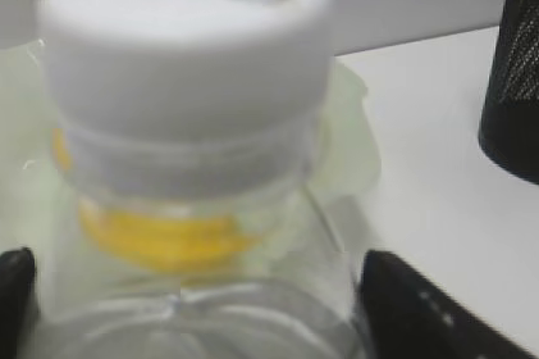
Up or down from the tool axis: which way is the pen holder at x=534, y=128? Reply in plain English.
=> To aim directly at the pen holder at x=534, y=128, the end effector must shift, in its own frame, down.
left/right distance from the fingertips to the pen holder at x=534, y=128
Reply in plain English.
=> For the pen holder at x=534, y=128: 0.165 m to the right.
